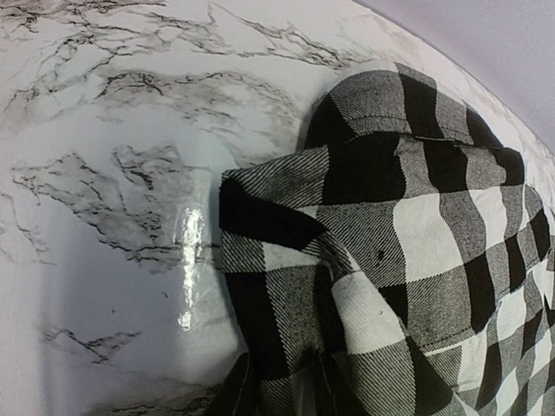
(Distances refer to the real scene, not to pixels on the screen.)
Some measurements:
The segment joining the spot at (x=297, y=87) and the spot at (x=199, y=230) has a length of 79 millimeters.
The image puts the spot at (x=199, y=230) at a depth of 99 millimeters.
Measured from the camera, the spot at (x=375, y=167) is 115 millimeters away.
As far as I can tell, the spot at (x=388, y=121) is 112 millimeters from the camera.
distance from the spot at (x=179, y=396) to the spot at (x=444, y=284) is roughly 125 millimeters
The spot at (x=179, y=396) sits 84 millimeters from the camera.
